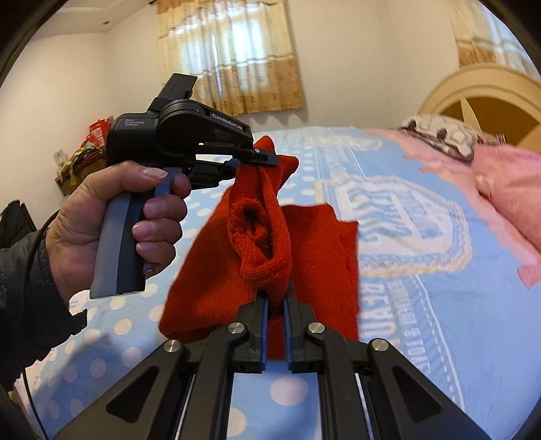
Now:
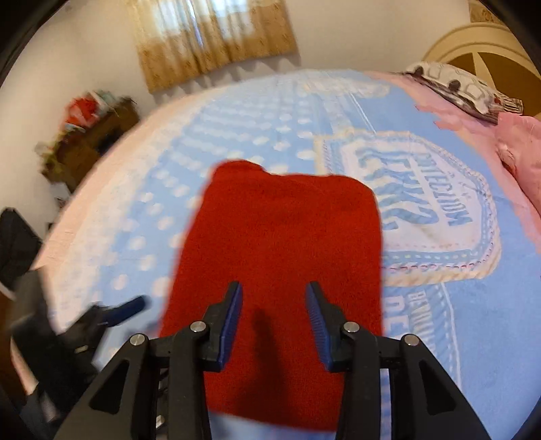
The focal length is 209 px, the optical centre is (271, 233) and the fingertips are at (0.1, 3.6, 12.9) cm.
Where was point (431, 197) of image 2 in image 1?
[408, 220]
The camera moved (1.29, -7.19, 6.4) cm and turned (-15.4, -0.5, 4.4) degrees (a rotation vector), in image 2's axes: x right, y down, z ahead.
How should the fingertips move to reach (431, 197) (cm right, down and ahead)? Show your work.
Match in image 1: (408, 220)
Lens distortion: too large to triangulate
Estimated depth ≈ 22.5 cm
Right of the camera ≈ 22.3 cm
Down from the camera ≈ -5.1 cm
From the fingertips = (right, down, depth) - fingertips = (22.3, -5.1, 22.5) - (0.1, 3.6, 12.9) = (22.2, -8.7, 9.6) cm
If I closed now, would that point be between the fingertips? no
